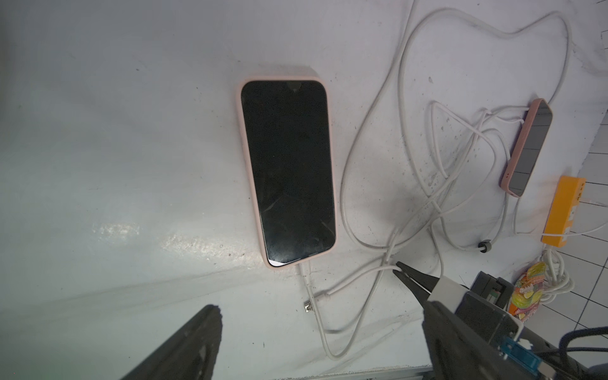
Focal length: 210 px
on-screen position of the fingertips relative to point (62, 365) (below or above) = above
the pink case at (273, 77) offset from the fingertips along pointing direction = 4.6 inches
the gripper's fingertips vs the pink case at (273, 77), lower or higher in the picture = lower
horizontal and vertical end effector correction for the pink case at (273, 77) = left: 1.2 inches / up: 3.4 inches
